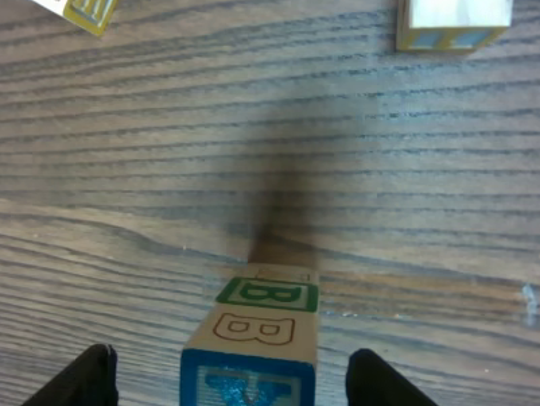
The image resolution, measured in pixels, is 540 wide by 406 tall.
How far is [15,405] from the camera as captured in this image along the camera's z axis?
0.203m

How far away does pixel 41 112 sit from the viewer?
0.614 feet

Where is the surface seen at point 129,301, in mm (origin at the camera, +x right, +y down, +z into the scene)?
(-63, 44, 191)

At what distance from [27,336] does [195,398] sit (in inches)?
5.78

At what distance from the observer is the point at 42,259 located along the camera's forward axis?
0.635 feet

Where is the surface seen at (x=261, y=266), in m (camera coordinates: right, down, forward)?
(-0.004, 0.026, 0.177)

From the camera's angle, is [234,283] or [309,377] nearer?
[309,377]

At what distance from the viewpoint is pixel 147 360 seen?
19.2cm

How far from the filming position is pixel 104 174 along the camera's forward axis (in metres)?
0.186

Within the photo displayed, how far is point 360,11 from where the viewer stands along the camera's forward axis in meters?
0.169

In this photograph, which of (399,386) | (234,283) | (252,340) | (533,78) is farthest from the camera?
(533,78)

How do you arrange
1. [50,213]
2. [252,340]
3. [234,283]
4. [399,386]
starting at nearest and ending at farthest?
[399,386]
[252,340]
[234,283]
[50,213]

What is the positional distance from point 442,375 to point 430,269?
44 millimetres

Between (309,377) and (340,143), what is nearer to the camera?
(309,377)

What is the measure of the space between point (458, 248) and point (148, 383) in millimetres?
144

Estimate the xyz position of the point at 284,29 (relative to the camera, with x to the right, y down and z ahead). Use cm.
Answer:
(0.5, -6.8, 17.2)

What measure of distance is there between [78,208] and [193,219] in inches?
2.08

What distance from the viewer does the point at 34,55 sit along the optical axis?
0.607 ft

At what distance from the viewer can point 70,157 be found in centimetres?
18.7

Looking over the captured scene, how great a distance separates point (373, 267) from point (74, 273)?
0.131 m

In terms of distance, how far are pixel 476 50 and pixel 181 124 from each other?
0.116 meters

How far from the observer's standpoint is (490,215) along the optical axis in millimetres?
170

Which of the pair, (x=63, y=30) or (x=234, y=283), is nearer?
(x=234, y=283)
